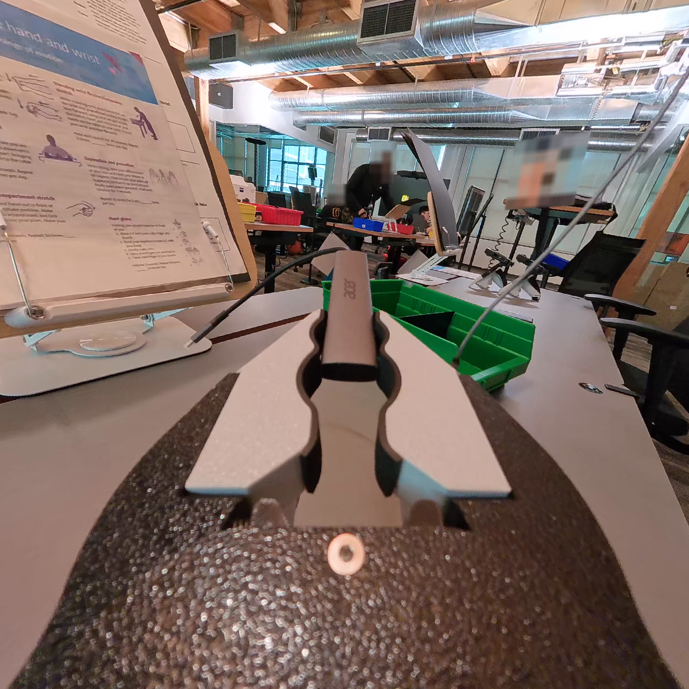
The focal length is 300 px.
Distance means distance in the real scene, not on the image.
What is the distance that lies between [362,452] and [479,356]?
31.9 centimetres

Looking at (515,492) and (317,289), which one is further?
(317,289)

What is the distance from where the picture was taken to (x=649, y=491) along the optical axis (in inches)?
12.20

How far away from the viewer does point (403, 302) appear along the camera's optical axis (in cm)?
64.7

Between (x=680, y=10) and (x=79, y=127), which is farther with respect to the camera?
(x=680, y=10)

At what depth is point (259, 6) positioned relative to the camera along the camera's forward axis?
13.062ft

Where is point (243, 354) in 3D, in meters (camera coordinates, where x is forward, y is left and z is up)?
(0.462, 0.152, -0.016)

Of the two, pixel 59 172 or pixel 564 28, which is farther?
pixel 564 28

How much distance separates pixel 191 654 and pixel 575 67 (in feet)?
19.695

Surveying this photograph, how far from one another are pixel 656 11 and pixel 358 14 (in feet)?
9.940

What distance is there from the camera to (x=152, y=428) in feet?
0.985

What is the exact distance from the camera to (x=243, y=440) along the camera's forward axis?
0.074 m

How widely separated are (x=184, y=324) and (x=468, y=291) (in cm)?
108.9

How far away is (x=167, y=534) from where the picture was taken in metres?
0.056

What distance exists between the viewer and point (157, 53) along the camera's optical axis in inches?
15.71

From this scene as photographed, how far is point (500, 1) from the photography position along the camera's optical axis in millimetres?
2653

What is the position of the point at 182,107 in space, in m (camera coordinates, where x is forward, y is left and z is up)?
(0.413, 0.215, 0.317)

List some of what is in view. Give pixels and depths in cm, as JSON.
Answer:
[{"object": "grey hub", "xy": [349, 314], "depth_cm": 13.4}]
